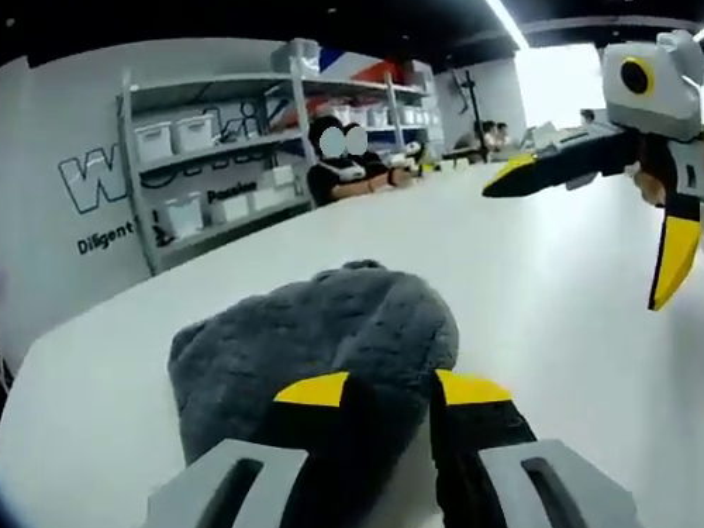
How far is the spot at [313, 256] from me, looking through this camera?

Roughly 59.4 cm from the viewpoint.

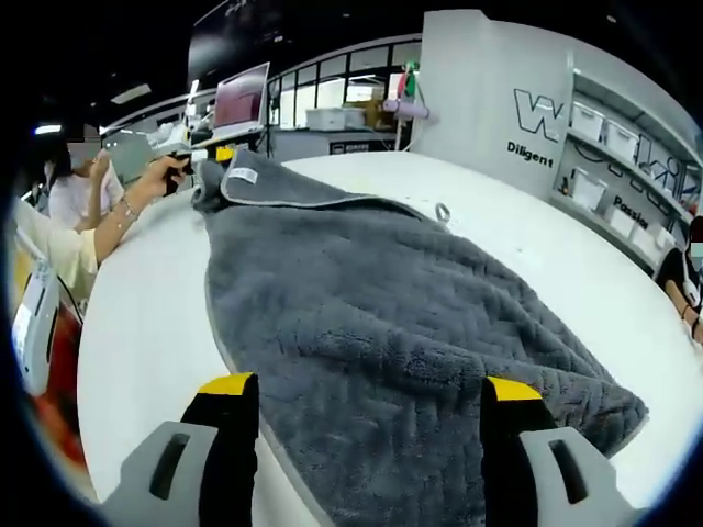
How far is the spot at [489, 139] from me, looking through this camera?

Roughly 191.0 cm from the viewpoint.

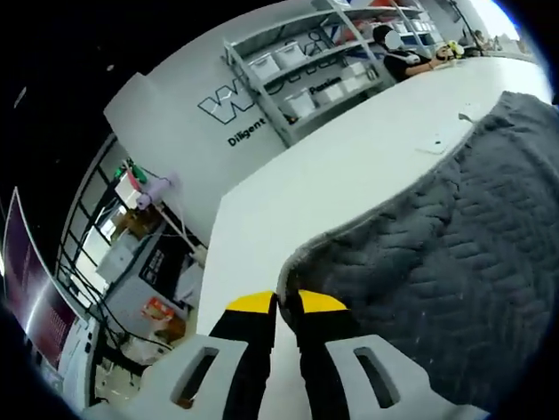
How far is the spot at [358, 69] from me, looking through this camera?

Roughly 167.0 cm from the viewpoint.

